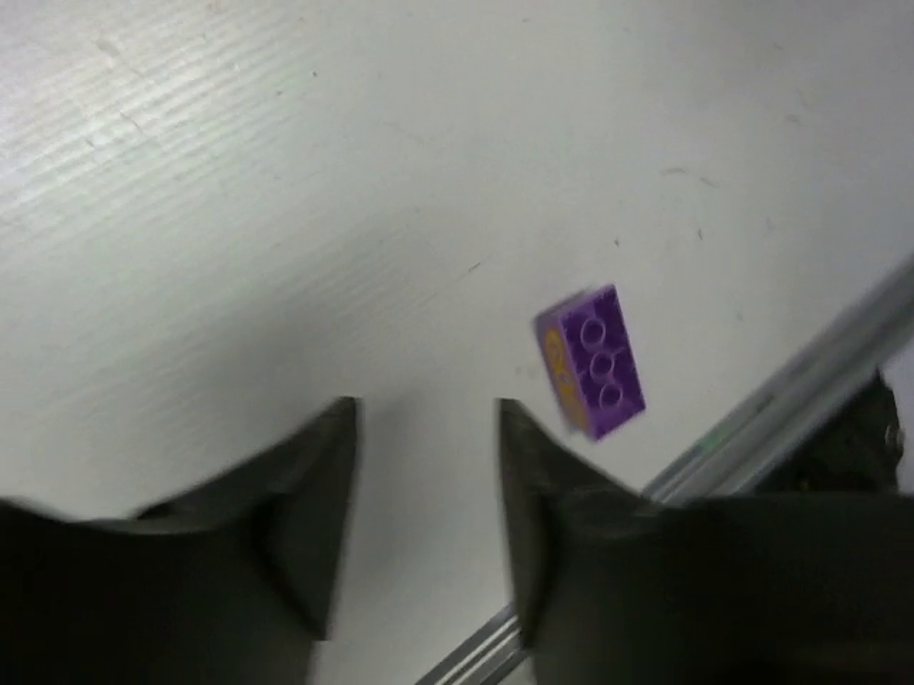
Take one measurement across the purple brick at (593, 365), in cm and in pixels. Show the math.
Real span ≈ 3.6 cm
Endpoints: (552, 376), (632, 355)
Apparent span = √((632 − 552)² + (376 − 355)²) = 83 px
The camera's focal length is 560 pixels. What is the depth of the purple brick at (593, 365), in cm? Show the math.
Distance = focal length × real span / apparent span = 560 × 3.6 / 83 = 24.3 cm
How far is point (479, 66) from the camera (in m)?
0.22
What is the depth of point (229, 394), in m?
0.20
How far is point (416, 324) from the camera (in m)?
0.23
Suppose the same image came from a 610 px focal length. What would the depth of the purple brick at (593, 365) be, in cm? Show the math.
Distance = focal length × real span / apparent span = 610 × 3.6 / 83 = 26.5 cm
